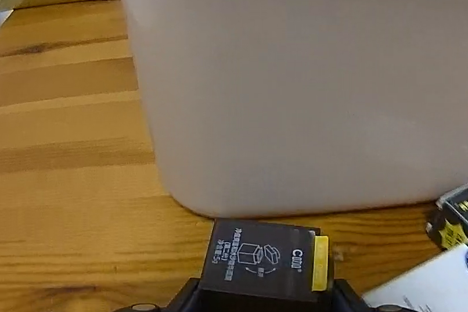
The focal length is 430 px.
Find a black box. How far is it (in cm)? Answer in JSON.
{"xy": [266, 281], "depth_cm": 13.3}
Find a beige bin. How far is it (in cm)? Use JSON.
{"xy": [330, 53], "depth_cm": 12.8}
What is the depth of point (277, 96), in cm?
13.9
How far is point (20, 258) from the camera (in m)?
0.176
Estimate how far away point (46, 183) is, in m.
0.210
